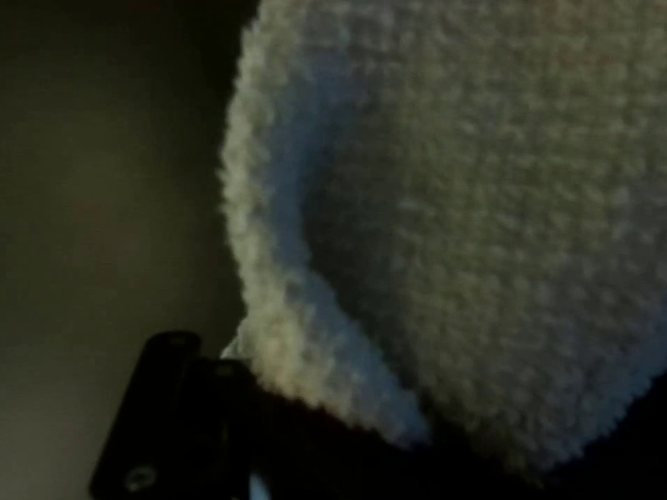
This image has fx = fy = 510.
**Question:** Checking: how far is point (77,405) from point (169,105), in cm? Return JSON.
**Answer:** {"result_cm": 15}

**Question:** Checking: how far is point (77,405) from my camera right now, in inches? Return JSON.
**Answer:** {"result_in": 9}

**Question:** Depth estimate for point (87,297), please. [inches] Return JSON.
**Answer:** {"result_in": 7}

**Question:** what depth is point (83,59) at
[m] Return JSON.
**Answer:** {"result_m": 0.15}

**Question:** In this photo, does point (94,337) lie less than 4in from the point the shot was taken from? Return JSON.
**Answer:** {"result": false}

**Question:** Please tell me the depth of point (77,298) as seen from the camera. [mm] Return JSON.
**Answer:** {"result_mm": 191}

